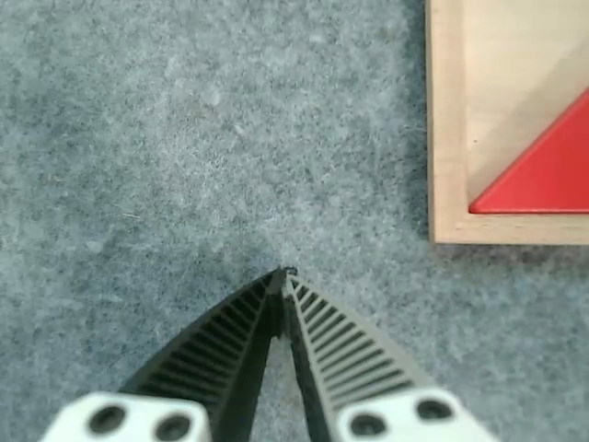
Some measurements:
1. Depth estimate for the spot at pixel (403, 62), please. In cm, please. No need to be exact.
14
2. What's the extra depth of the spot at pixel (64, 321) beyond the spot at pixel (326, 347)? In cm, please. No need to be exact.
5
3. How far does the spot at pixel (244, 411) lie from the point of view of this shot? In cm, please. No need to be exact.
10
